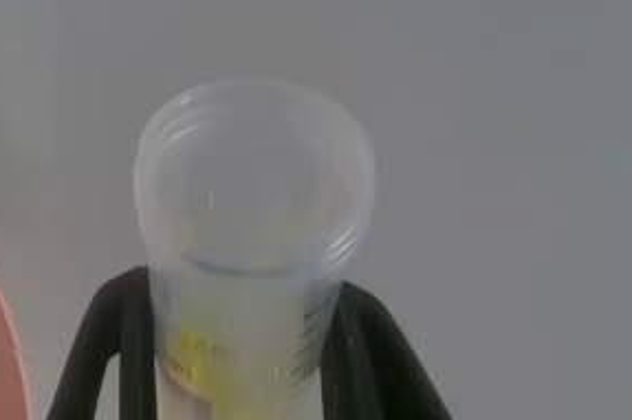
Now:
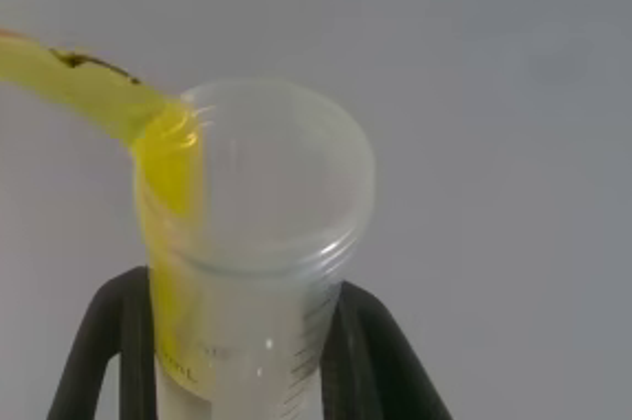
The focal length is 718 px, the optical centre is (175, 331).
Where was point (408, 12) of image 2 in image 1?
[395, 47]
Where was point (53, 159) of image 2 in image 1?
[98, 255]
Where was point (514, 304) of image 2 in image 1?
[580, 300]
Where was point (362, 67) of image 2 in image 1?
[364, 107]
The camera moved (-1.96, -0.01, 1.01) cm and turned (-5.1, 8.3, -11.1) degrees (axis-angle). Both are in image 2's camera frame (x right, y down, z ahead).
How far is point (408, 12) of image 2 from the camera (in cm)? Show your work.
Match in image 1: (395, 47)
Lens distortion: small
Without the rotation = (395, 47) rotated by (5.1, -8.3, 11.1) degrees = (348, 22)
Parallax in x = 348 - 408 = -60 px
Pixels from centre = 348 - 175 = 173 px
Depth = (focal length · move right - pixels from centre · move ahead) / parallax = (718 · (-1.96) - 173 · 1.01) / (-60) = (-1407.28 - 174.73) / (-60) = -1582.01 / (-60) = 26.4 cm
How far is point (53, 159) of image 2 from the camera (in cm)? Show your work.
Match in image 1: (98, 255)
Lens distortion: small
Without the rotation = (98, 255) rotated by (5.1, -8.3, 11.1) degrees = (12, 163)
Parallax in x = 12 - 53 = -41 px
Pixels from centre = 12 - 175 = -163 px
Depth = (focal length · move right - pixels from centre · move ahead) / parallax = (718 · (-1.96) - (-163) · 1.01) / (-41) = (-1407.28 - (-164.63)) / (-41) = -1242.65 / (-41) = 30.3 cm
